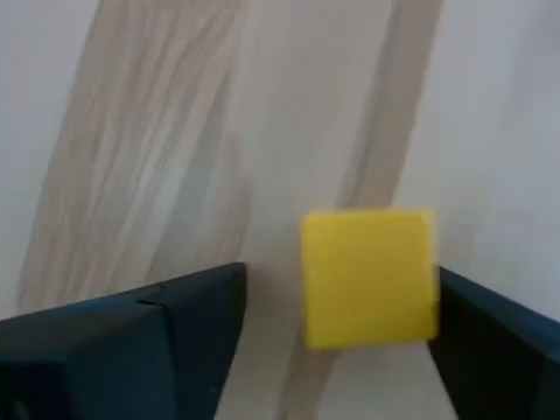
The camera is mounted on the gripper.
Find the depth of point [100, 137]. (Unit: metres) Close to 0.121 m.
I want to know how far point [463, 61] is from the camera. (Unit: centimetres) That's 12.1 cm.
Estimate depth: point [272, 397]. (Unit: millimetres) I'd estimate 115 mm.
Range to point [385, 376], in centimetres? It's 11.5 cm away.
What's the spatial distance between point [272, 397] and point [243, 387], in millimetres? About 9 mm, straight-line.
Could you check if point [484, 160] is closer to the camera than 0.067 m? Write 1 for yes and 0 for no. 0
